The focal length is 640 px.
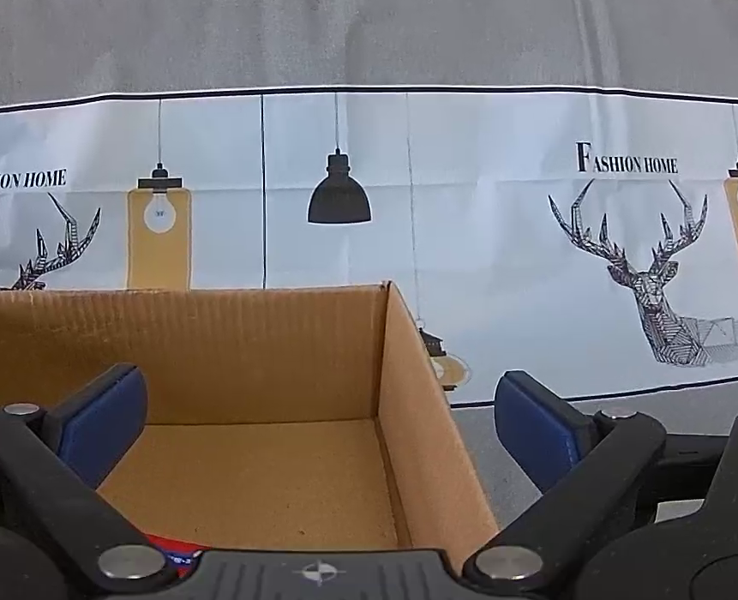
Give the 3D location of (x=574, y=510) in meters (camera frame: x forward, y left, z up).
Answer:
(0.071, -0.025, -0.026)

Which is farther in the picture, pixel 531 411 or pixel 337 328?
pixel 337 328

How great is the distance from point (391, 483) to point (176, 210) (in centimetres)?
34.3

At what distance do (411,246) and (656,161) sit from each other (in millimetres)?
280

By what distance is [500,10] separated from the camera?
586 millimetres

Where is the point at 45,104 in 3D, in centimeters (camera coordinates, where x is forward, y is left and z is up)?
(54.9, 31.7, 18.7)

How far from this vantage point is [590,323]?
575 millimetres

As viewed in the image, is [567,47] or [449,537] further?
[567,47]

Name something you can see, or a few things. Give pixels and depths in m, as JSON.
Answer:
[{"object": "open brown cardboard box", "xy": [191, 406], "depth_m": 0.413}]

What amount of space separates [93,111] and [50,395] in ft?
0.980

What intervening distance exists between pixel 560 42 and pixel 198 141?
14.88 inches

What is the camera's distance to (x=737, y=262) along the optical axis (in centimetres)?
60.6

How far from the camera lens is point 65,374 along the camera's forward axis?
38.9 cm

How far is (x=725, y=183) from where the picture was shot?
0.624 metres

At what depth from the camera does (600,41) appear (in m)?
0.602

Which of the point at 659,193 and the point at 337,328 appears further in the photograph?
the point at 659,193

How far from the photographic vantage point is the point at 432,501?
29.8cm

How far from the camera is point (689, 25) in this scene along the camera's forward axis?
2.009 feet
